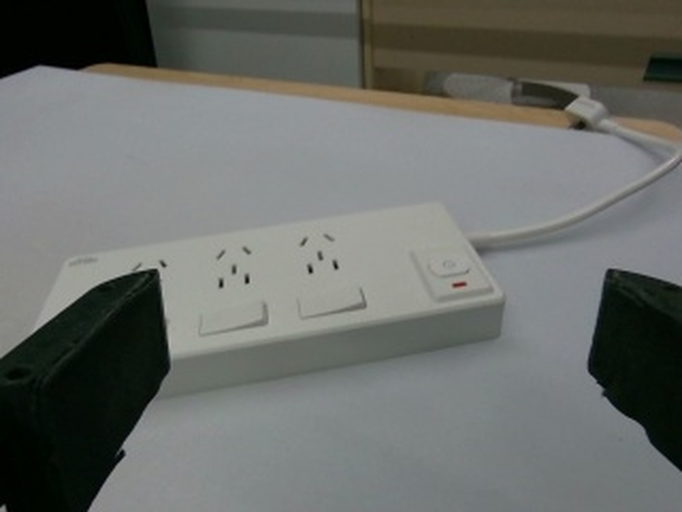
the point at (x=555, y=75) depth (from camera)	128.9 cm
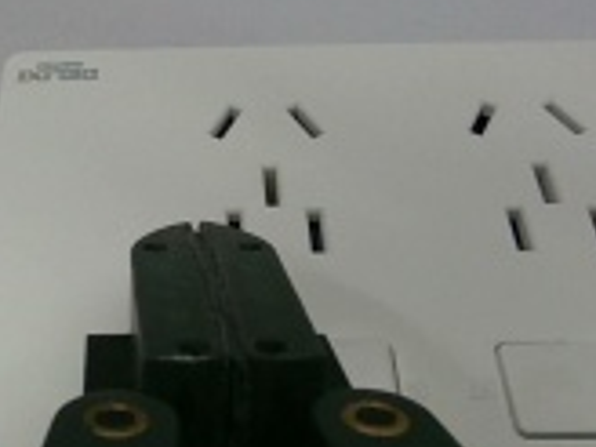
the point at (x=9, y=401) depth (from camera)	10.4 cm
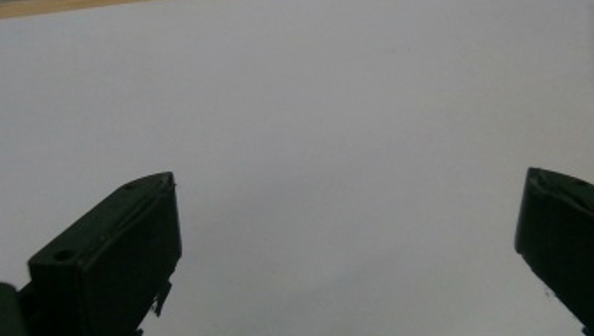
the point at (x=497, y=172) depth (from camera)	22.4 cm
